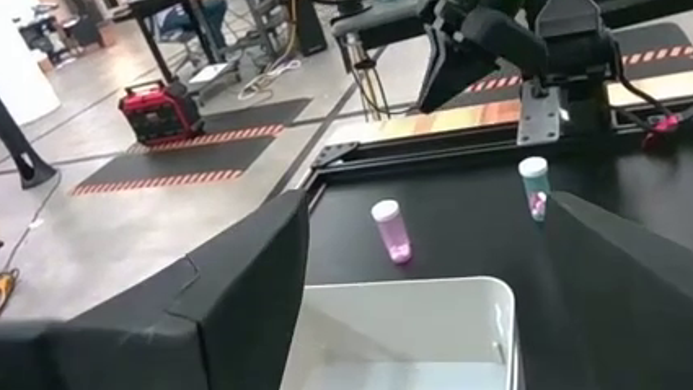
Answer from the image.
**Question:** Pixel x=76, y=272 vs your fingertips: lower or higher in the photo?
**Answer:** lower

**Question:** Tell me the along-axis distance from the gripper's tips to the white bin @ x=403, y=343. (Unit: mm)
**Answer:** about 230mm

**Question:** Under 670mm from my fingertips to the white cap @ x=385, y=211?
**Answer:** yes

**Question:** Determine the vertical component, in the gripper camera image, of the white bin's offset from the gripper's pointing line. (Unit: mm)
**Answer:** down 247mm

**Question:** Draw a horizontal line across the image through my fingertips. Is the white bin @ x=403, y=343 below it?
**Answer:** yes

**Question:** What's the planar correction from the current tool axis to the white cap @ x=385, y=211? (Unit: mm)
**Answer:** left 7mm; down 212mm

